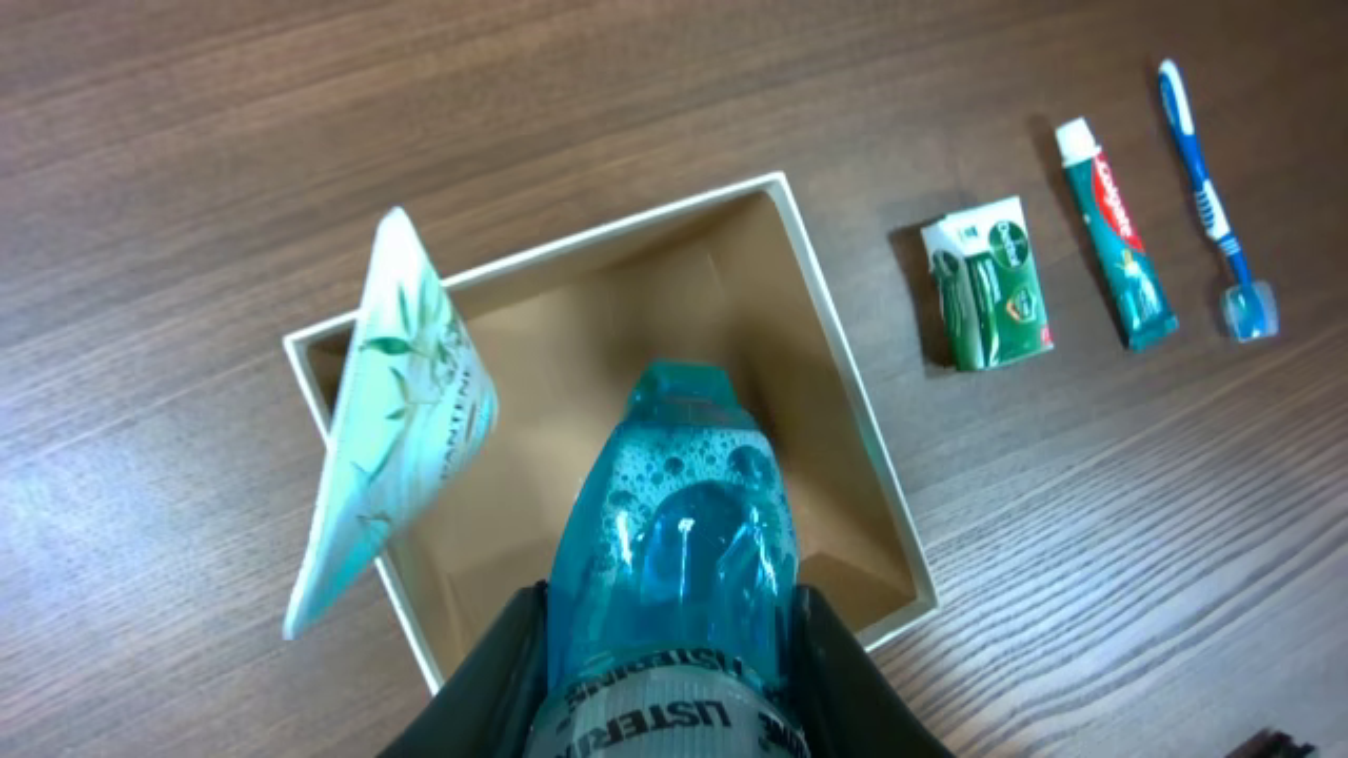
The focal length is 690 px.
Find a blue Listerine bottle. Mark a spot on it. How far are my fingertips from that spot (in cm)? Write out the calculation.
Where the fingertips would meet: pixel (668, 622), depth: about 9.5 cm
Blue Listerine bottle: pixel (670, 586), depth: about 8.5 cm
Forward = object depth - fingertip depth = 8.5 - 9.5 = -1.0 cm
Right of the fingertips: about 0.0 cm
Down from the fingertips: about -0.8 cm
Distance = sqrt(forward^2 + right^2 + down^2) = sqrt((-1.0)^2 + 0.0^2 + (-0.8)^2) = 1.3 cm
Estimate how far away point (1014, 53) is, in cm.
40.7
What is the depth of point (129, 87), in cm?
29.8
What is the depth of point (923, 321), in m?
0.388
